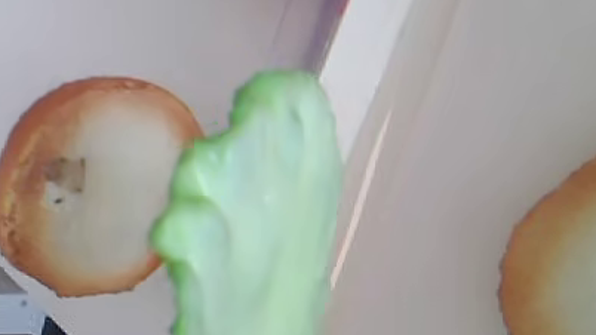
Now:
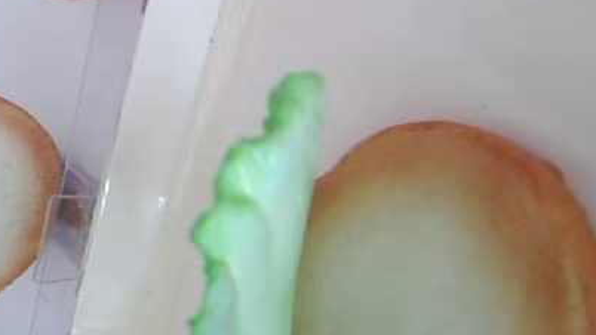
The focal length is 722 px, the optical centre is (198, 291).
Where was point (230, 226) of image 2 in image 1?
moved
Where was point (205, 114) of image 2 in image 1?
[384, 107]
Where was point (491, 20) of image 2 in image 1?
out of view
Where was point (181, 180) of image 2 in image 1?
[350, 172]
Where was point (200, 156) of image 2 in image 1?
[376, 147]
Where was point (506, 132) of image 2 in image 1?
out of view
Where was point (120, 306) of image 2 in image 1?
hidden
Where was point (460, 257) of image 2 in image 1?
out of view
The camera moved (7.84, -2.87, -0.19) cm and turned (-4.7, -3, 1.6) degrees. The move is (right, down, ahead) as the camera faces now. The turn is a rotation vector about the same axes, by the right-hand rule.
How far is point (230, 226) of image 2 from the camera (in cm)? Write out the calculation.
Match in image 1: it moved, so can't triangulate
Estimated depth ≈ 11.8 cm
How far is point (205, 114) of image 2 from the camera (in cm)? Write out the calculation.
Match in image 1: (384, 107)
Lens distortion: small
Corrected for the turn = (384, 107) rotated by (4.7, 3, -1.6) degrees = (424, 33)
Disparity in x = 424 - 205 = 219 px
Pixels from centre = 424 - 198 = 226 px
Depth = (focal length · move right - pixels from centre · move ahead) / disparity = (722 · 7.84 - 226 · (-0.19)) / 219 = (5660.48 - (-42.94)) / 219 = 5703.42 / 219 = 26.0 cm
